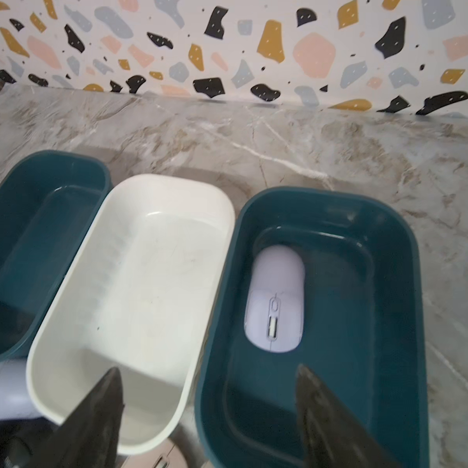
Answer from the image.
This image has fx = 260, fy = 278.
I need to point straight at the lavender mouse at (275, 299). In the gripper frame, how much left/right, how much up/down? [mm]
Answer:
63 millimeters right; 82 millimeters down
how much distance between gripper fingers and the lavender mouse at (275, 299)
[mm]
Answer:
roughly 176 millimeters
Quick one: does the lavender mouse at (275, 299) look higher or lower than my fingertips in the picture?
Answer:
higher
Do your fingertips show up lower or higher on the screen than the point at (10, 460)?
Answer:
higher
